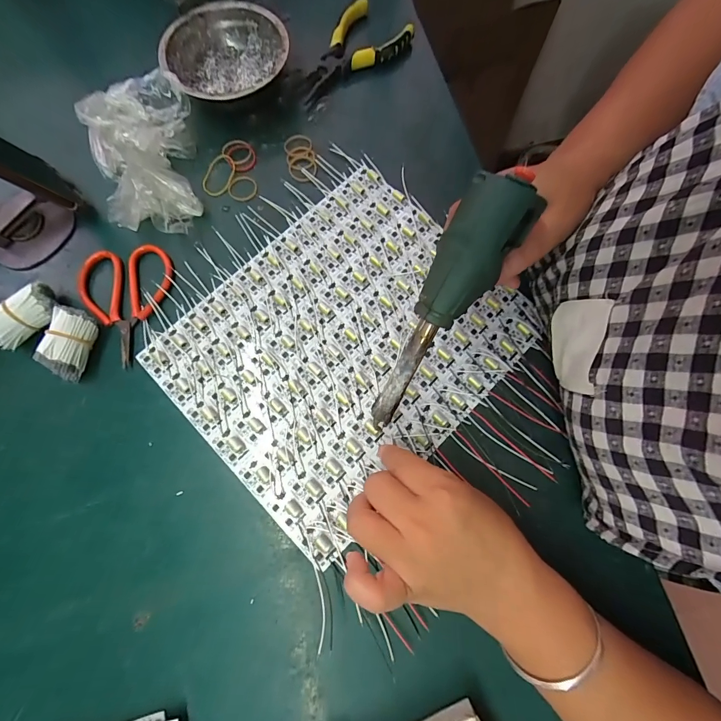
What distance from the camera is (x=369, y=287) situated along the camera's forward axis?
0.322m

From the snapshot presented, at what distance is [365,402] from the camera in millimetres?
295

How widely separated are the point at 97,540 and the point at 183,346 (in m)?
0.166

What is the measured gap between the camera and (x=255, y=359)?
1.003 ft

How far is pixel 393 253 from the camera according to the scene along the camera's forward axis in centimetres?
32.8

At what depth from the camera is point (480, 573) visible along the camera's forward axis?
198 millimetres

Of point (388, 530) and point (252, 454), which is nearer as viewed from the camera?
point (388, 530)

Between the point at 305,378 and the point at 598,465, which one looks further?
the point at 305,378

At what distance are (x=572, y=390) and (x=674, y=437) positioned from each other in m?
0.059

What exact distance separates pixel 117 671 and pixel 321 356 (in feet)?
0.903

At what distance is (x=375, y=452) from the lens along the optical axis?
0.932 feet

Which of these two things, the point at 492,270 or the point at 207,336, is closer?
the point at 492,270

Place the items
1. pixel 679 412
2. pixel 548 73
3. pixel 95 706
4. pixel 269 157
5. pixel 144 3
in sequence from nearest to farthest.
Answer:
1. pixel 679 412
2. pixel 95 706
3. pixel 269 157
4. pixel 144 3
5. pixel 548 73

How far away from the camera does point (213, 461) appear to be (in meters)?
0.284

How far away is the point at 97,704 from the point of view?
24.4 centimetres

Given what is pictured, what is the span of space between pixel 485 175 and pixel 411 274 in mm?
139

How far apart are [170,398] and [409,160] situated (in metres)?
0.325

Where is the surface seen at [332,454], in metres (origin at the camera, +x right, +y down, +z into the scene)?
(-0.024, 0.078, 0.285)

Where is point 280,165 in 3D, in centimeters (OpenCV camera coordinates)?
(-8.2, -20.0, 35.2)

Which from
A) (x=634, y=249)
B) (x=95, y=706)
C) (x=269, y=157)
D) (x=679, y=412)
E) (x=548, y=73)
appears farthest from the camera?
(x=548, y=73)

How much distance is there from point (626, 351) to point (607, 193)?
106 mm

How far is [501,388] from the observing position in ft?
0.975

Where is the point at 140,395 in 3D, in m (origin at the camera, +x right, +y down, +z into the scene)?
(-0.192, 0.031, 0.301)
